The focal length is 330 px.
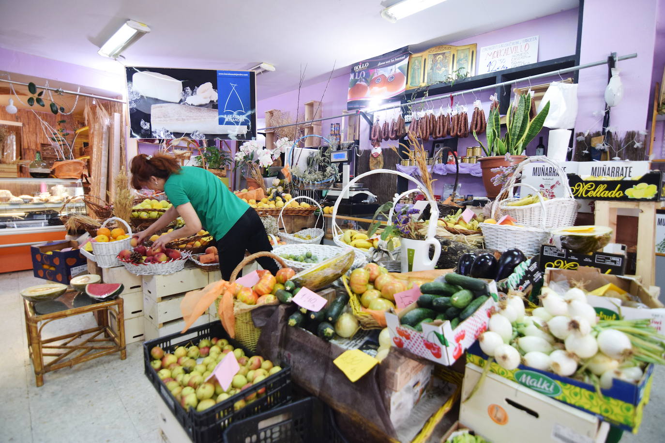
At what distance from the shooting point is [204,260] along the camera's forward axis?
279 cm

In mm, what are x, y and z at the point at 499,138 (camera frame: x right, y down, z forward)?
(1505, -749, 2973)

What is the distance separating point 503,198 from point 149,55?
6.18 m

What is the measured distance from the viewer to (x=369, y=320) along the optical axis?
1198 mm

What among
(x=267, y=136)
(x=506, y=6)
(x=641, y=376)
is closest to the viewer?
(x=641, y=376)

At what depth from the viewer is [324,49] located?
548 cm

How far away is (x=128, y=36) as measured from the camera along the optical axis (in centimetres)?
489

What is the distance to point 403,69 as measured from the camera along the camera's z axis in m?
5.36

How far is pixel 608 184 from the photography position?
2.00 meters

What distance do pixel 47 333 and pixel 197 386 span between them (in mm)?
2664

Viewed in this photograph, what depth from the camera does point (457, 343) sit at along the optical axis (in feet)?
3.04

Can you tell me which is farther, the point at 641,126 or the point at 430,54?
the point at 430,54

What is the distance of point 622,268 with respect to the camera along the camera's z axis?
1.46 m

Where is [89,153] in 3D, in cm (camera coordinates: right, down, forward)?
(-579, -163, 785)

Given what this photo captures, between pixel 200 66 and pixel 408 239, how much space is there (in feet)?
21.0

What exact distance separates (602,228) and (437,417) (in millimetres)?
1340

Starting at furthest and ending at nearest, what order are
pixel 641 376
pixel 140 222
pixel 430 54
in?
1. pixel 430 54
2. pixel 140 222
3. pixel 641 376

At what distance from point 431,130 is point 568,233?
343 cm

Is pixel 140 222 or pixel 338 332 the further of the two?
pixel 140 222

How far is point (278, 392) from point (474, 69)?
5.11 metres

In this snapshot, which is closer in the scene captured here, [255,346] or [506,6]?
[255,346]

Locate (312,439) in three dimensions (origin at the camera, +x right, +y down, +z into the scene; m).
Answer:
(-0.07, 0.78, 1.18)

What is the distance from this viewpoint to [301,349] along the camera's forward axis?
1209mm
